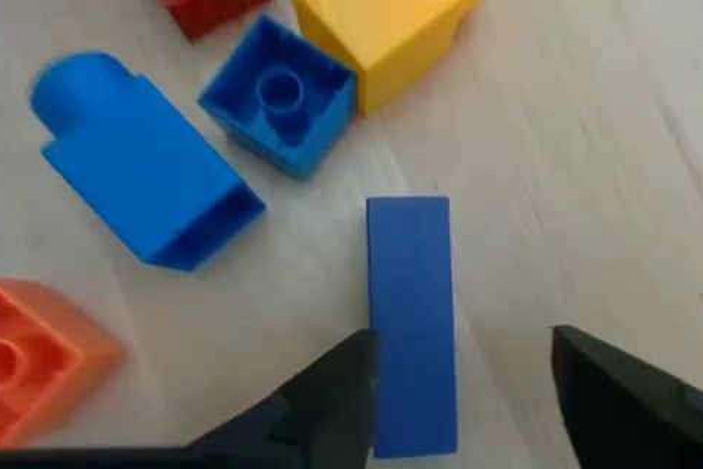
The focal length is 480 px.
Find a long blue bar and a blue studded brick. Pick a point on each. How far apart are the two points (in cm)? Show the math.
Long blue bar: pixel (410, 315), depth ≈ 13.4 cm
Blue studded brick: pixel (144, 153), depth ≈ 11.6 cm
Offset in the image plane ≈ 7.7 cm
Depth offset = 13.4 − 11.6 = 1.8 cm
Straight-line distance = √(offset in the image plane² + depth offset²) = √(7.7² + 1.8²) = 7.9 cm
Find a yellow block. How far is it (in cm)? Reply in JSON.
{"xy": [377, 37], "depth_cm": 12.5}
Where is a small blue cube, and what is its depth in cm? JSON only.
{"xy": [277, 95], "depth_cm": 13.5}
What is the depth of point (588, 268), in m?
0.158
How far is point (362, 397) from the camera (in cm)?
9.3
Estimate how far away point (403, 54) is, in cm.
13.3
